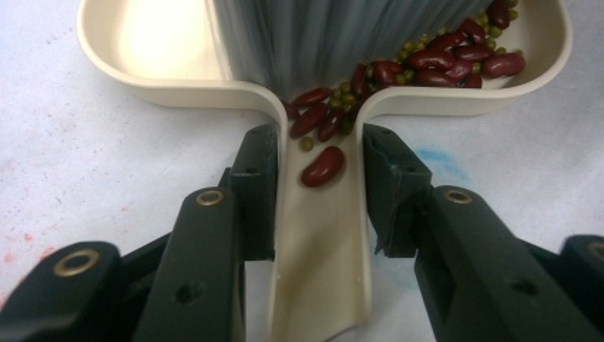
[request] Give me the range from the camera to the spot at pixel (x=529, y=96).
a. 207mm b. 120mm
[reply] b
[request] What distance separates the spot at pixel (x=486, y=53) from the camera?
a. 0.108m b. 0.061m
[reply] a
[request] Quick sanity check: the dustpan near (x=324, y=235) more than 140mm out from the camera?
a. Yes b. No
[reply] b
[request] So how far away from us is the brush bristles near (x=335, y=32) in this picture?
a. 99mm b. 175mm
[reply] a
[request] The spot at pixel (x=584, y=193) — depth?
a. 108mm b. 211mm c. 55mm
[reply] a
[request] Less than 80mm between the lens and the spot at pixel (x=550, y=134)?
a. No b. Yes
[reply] a
